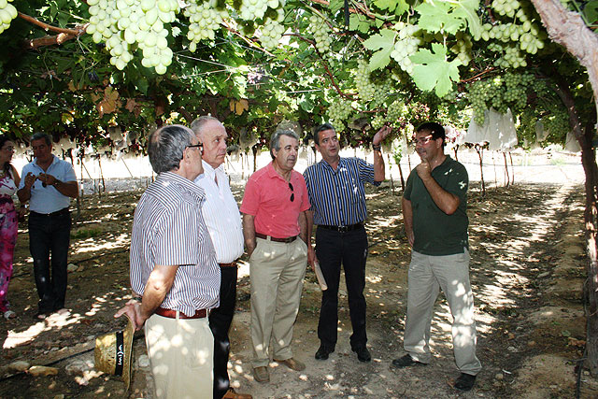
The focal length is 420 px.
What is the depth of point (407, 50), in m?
1.71
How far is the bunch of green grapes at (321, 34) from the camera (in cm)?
304.1
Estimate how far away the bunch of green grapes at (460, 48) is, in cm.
211.3
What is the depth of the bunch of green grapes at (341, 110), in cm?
461.3
